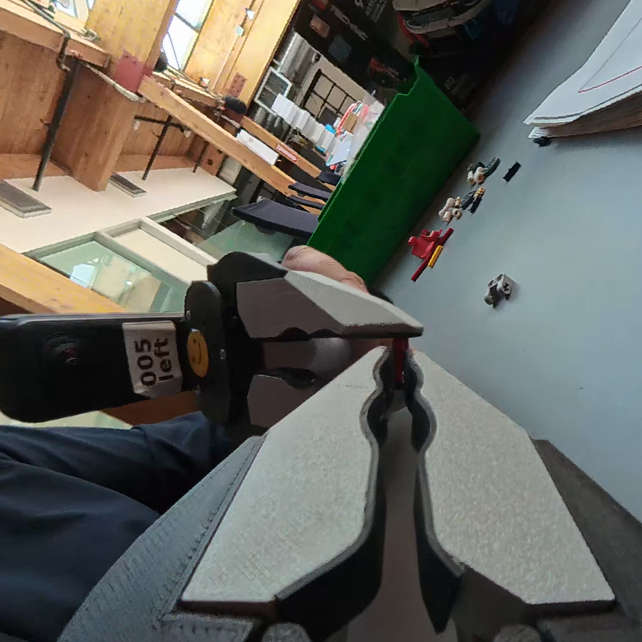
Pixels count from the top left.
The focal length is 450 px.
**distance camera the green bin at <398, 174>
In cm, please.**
57.3 centimetres

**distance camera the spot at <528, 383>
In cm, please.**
19.5 centimetres

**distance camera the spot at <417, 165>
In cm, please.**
56.6 centimetres

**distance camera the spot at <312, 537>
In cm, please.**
7.0 centimetres

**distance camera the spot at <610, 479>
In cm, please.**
12.6 centimetres

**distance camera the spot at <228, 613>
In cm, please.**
6.0 centimetres

